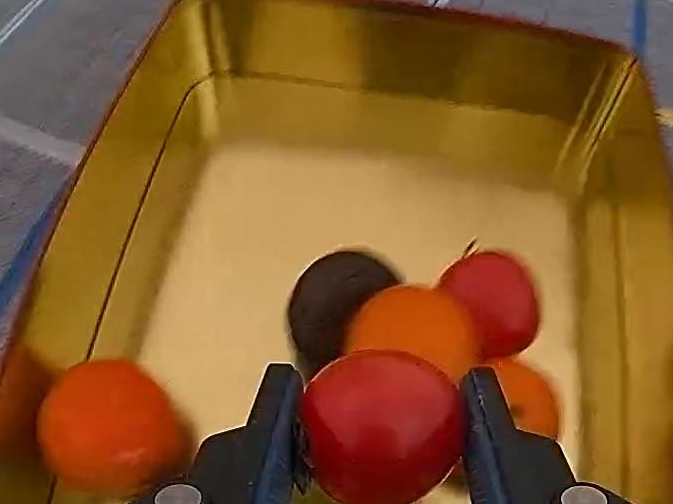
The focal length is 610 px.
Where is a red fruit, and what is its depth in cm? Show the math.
Location: (382, 414)
Endpoints: (307, 445), (463, 410)
Size in the image = sqrt((463 - 307)**2 + (445 - 410)**2) = 160 px
Physical size ~ 2.8 cm
Distance from the camera = focal length * physical size / size in the image = 610 * 2.8 / 160 = 10.7 cm
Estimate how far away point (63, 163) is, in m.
0.224
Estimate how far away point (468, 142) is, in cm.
23.8
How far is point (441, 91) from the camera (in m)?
0.241
